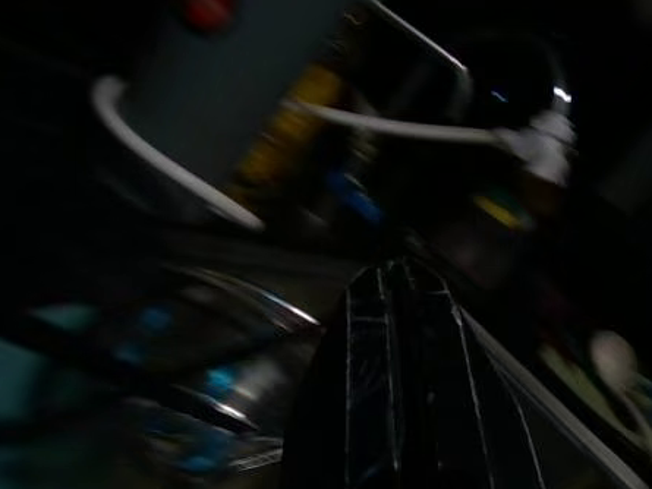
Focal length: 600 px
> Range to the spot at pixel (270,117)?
17.3 in.
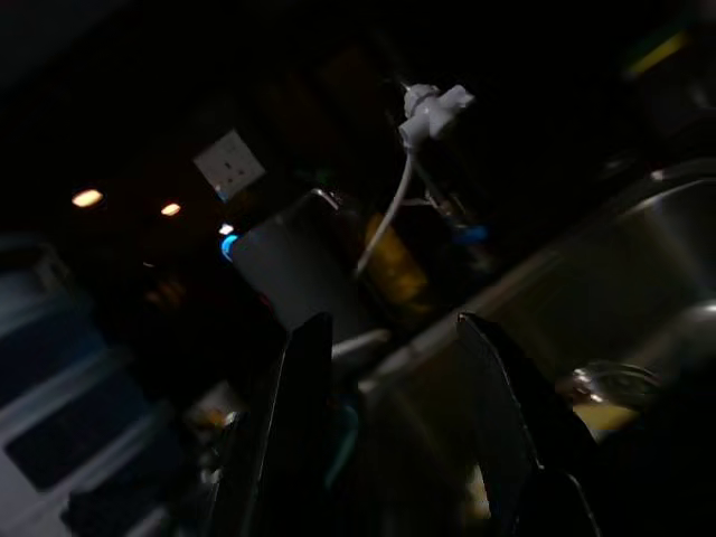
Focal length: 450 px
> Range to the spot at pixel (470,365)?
3.9 in.
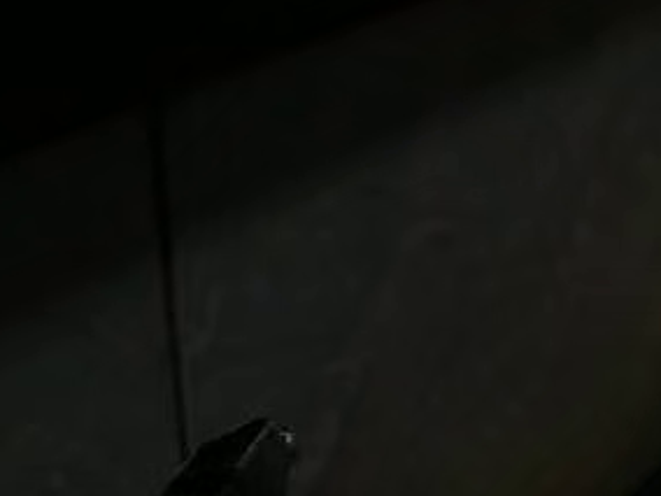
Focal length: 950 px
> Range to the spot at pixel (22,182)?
7.5 in.
